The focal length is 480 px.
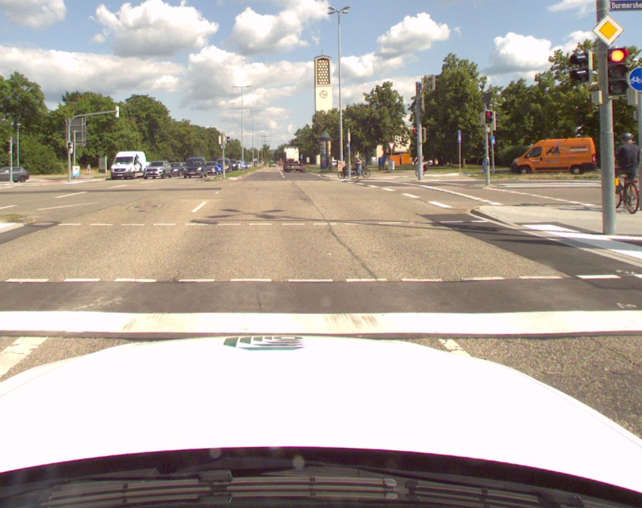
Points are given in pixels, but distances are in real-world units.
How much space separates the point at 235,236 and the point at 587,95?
3418cm

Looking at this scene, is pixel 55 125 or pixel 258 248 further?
pixel 55 125

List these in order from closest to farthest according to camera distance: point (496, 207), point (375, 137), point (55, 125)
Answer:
point (496, 207), point (375, 137), point (55, 125)

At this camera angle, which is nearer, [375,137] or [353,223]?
[353,223]

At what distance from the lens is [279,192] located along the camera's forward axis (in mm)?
18659

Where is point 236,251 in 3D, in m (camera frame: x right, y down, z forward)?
(-1.40, -0.03, 7.87)

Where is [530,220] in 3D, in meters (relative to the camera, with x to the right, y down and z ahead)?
(4.35, -0.77, 11.00)

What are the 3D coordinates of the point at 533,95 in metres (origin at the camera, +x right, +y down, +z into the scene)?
(21.19, -15.80, 49.81)

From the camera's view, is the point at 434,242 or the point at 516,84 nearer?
the point at 434,242

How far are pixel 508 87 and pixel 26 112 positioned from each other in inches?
2362

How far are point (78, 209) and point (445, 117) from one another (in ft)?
162

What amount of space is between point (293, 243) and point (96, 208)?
25.7 ft

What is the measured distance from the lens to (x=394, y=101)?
52.4m

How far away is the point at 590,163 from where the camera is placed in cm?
3273

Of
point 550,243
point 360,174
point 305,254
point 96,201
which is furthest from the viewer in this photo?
point 360,174

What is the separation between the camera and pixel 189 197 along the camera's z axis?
16662 mm

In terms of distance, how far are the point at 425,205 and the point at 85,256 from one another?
9.67 meters

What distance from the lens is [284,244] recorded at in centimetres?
821

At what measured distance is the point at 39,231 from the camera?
30.2 feet

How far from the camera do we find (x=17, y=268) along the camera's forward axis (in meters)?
6.18

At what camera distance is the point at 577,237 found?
8.95 m

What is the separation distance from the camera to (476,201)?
15.1 metres

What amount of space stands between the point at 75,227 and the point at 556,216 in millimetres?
10489
